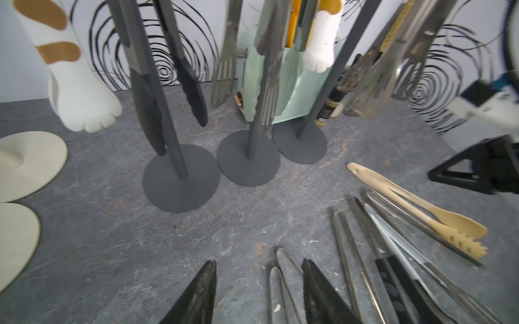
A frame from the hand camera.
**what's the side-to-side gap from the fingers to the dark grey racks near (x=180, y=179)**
5.9 in left.

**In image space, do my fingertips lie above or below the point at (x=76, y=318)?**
Above.

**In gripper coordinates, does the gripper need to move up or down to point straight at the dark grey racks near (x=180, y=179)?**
Down.

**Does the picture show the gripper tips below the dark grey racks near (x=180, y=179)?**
Yes.

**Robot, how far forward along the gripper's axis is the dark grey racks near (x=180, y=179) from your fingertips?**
Roughly 9.4 in.

